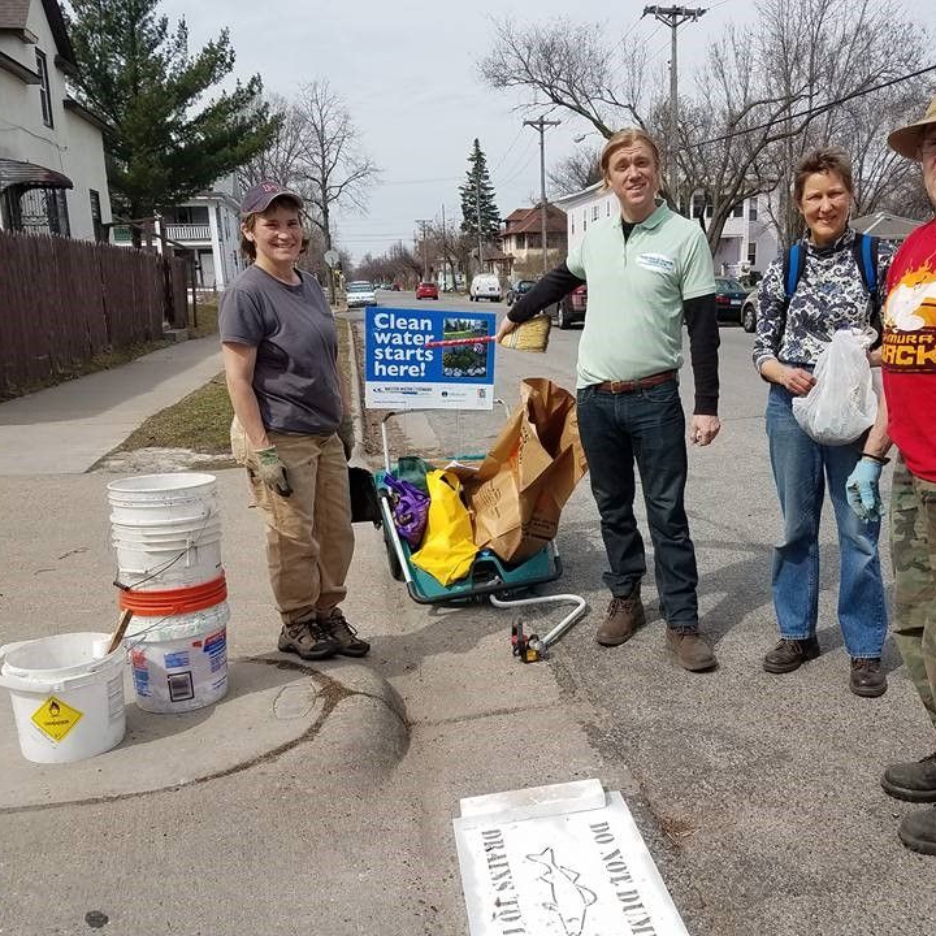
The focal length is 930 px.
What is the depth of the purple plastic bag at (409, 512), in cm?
477.0
